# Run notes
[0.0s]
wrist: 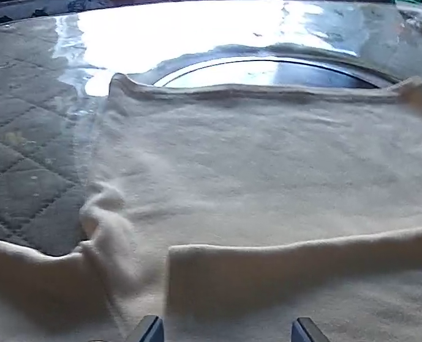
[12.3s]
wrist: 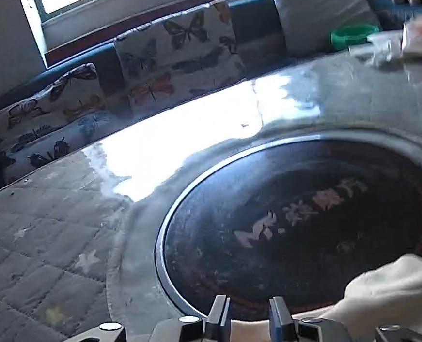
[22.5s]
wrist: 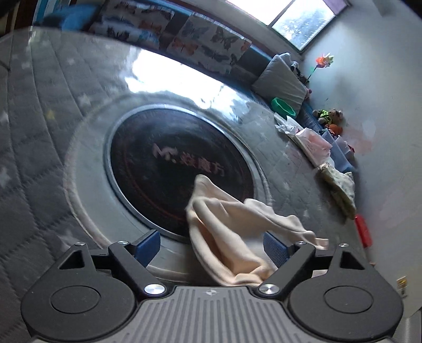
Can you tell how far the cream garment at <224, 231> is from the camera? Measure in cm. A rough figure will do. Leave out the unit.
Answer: 18
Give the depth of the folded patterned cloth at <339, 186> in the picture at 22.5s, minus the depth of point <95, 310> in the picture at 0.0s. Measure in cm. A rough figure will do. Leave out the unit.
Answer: 31
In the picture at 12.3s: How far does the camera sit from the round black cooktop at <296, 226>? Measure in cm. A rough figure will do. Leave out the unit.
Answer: 26
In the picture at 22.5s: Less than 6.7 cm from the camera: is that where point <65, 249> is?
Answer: no
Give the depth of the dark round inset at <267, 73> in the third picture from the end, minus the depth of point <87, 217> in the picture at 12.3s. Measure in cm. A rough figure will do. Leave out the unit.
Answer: 6
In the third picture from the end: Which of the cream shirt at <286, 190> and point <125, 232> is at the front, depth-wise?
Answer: point <125, 232>
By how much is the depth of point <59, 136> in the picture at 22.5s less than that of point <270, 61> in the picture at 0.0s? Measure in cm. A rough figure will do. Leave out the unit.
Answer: 27
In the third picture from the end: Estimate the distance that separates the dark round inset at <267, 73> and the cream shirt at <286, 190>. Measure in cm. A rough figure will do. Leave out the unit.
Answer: 18
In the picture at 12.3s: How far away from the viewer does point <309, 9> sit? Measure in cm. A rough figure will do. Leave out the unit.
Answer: 181
